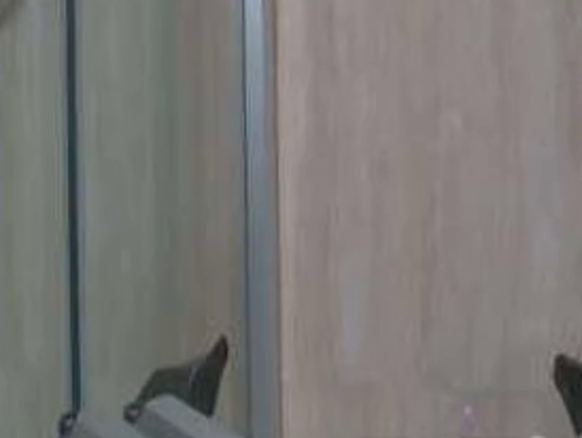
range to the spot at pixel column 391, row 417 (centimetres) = 84.6
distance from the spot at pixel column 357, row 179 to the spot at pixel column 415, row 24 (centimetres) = 16.0
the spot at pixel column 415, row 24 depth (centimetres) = 81.9
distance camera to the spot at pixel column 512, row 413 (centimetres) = 80.8
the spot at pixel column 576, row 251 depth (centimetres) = 77.9
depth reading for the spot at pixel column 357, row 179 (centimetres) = 84.8
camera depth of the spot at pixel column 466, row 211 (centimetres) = 81.2
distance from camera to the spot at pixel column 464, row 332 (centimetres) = 82.0
